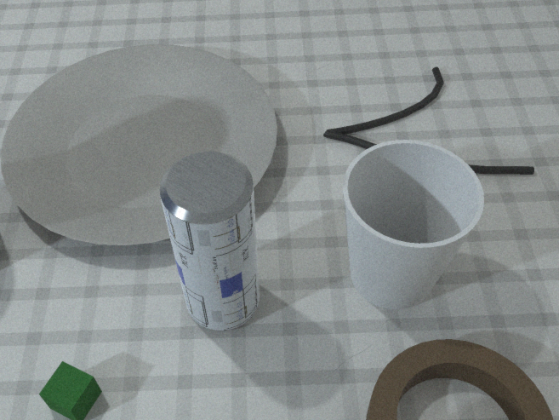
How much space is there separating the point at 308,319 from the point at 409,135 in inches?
7.96

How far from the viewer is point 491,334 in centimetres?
44.9

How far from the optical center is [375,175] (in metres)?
0.44

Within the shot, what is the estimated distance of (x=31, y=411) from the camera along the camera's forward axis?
0.41 meters

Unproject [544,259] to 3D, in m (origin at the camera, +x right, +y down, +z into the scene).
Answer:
(0.196, 0.037, 0.486)

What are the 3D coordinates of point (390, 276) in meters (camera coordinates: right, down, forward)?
(0.071, 0.042, 0.416)

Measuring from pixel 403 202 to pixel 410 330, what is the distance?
0.294ft

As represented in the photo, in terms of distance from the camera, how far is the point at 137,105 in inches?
23.00

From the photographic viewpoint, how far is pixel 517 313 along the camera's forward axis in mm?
459

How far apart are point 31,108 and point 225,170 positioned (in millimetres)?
280

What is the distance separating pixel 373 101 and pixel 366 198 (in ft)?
0.55

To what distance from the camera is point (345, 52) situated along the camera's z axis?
2.078ft

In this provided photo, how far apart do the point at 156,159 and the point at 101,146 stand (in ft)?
0.17

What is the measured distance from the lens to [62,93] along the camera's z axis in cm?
57.7

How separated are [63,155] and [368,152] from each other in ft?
0.90

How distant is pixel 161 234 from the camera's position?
474 mm

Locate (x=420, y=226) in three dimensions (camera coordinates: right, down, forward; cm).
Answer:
(10.2, 1.2, 47.1)

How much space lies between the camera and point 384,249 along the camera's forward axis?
0.39m
